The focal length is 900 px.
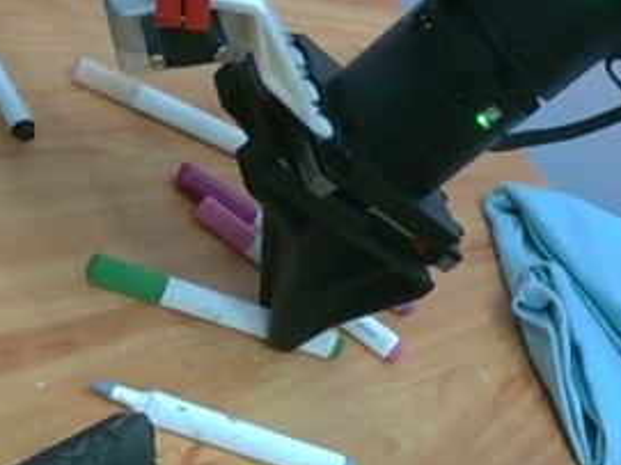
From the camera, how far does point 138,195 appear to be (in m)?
0.421

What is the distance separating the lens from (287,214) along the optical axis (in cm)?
33.3

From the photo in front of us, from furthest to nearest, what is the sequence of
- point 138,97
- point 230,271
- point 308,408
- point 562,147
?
point 562,147 → point 138,97 → point 230,271 → point 308,408

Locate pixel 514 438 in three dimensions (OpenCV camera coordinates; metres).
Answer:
(0.111, 0.112, 0.472)

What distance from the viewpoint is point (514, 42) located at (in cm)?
30.1

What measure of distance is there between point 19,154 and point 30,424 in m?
0.133

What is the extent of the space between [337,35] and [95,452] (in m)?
0.593

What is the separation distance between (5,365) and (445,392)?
9.08 inches

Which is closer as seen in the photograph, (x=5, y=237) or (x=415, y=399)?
(x=5, y=237)

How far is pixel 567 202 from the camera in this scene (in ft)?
2.191

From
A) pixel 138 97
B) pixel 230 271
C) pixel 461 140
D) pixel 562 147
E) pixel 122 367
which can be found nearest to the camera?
pixel 461 140

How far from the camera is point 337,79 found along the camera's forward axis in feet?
1.090

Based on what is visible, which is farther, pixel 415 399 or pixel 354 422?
pixel 415 399

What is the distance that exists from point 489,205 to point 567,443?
0.644 ft

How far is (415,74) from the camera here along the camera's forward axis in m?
0.314

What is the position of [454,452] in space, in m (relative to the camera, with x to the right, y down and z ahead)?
(0.071, 0.109, 0.431)

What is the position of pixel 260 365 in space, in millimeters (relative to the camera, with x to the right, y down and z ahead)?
(-22, 58, 392)

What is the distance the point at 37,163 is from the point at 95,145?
3.7cm

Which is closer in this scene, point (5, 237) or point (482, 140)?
point (482, 140)

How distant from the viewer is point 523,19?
298 mm

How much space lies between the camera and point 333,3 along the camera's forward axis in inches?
28.59

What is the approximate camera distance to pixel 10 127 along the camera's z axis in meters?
0.394

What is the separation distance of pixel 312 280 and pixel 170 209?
0.094 meters
